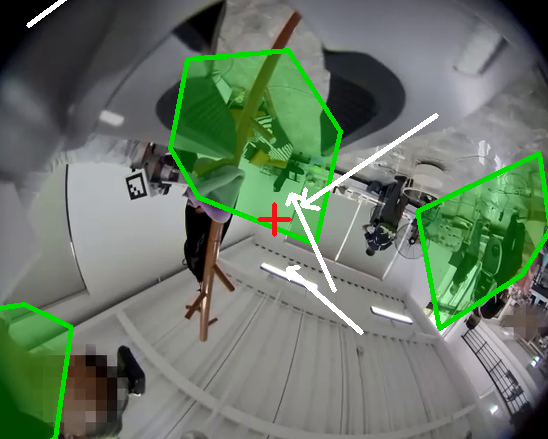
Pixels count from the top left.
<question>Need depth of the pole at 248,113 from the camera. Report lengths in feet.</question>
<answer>0.9</answer>
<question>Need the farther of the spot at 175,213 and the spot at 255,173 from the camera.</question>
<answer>spot at 255,173</answer>
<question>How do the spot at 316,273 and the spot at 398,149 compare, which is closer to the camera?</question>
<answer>spot at 398,149</answer>
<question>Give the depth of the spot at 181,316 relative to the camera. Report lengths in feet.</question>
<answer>4.7</answer>
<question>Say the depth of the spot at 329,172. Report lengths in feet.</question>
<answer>11.7</answer>
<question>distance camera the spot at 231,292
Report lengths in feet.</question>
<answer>7.1</answer>
